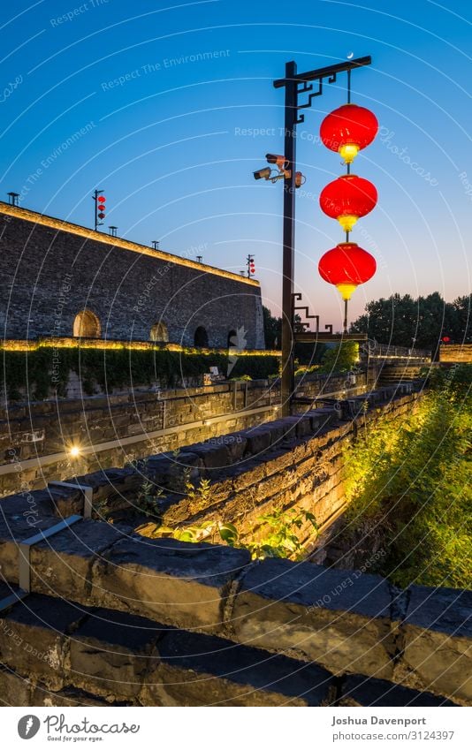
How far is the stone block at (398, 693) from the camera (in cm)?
141.1
